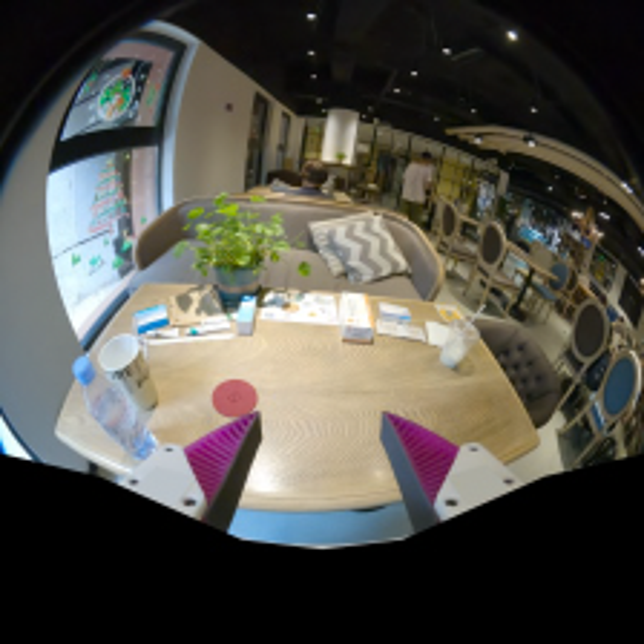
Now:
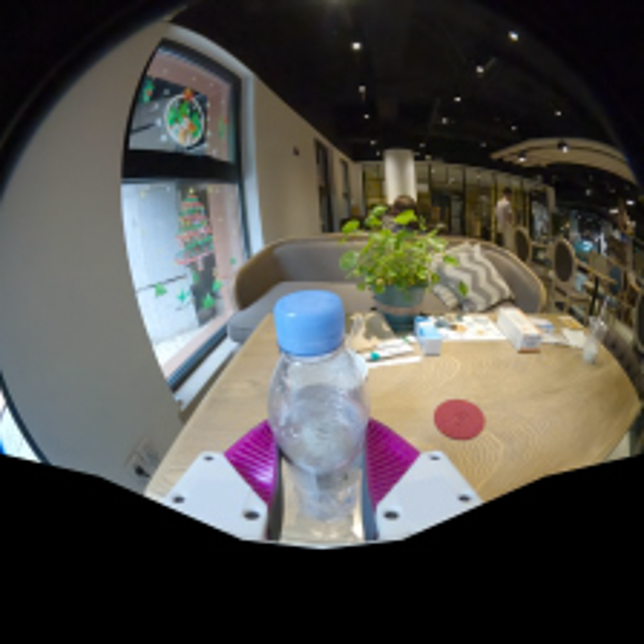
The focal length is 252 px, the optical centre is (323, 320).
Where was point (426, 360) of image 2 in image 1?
[237, 339]
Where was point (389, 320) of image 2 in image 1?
[222, 297]
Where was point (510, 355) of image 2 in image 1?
[330, 342]
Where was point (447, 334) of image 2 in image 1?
[272, 314]
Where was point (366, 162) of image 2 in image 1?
[310, 117]
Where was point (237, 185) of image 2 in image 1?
[156, 147]
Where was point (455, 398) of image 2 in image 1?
[240, 378]
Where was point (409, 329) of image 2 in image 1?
[239, 305]
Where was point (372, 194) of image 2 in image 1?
[311, 147]
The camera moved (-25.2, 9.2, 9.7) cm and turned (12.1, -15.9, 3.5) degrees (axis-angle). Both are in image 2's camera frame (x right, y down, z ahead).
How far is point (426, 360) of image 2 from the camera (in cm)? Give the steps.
Match in image 1: (237, 339)
Lens distortion: too large to triangulate
Estimated depth ≈ 48.7 cm
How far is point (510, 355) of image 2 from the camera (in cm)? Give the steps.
Match in image 1: (330, 342)
Lens distortion: too large to triangulate
Estimated depth ≈ 46.1 cm
